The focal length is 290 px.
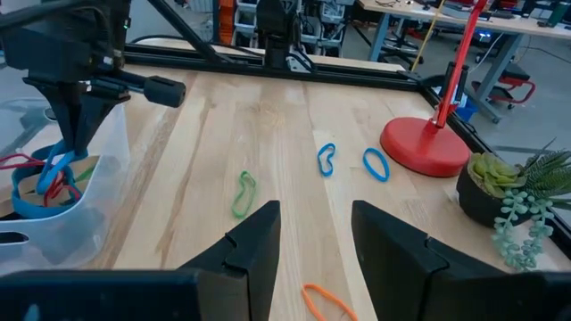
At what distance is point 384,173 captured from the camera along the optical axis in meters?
0.449

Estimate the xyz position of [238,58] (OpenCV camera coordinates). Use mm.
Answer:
(-115, -245, 682)

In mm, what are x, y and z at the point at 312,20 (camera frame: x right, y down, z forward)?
(194, -1063, 2164)

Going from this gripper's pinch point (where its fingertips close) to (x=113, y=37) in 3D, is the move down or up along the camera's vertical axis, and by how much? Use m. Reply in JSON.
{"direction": "up", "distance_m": 0.130}

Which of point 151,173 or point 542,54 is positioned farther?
point 542,54

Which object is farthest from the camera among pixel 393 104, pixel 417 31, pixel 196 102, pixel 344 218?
pixel 417 31

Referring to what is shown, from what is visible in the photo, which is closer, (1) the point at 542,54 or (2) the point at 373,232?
(2) the point at 373,232

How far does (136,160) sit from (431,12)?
2.402m

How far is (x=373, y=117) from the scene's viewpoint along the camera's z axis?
1.921 feet

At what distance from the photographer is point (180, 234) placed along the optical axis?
1.042 feet

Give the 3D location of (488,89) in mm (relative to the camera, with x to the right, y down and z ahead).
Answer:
(1940, -695, 2746)

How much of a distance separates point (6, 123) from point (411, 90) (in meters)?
0.784

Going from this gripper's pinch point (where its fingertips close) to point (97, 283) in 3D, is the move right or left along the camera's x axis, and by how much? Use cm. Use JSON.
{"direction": "left", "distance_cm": 3.3}

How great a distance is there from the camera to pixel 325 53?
2.280 metres

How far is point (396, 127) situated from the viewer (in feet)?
1.678

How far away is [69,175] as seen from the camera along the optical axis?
30.7 centimetres

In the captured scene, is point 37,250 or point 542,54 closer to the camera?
point 37,250

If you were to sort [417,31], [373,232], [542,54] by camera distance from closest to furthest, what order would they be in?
[373,232]
[417,31]
[542,54]

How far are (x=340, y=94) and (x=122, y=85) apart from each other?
0.471 m

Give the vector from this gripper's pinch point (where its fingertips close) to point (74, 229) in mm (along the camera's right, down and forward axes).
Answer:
(-194, 40, 137)

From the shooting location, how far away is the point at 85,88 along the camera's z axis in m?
0.282

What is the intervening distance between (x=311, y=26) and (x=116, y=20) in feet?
7.087

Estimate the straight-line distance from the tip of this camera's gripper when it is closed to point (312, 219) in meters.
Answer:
0.257

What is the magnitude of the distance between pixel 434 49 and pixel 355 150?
13.555 feet

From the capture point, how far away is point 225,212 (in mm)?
350

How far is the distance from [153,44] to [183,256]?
0.611 m

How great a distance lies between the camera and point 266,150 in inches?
17.94
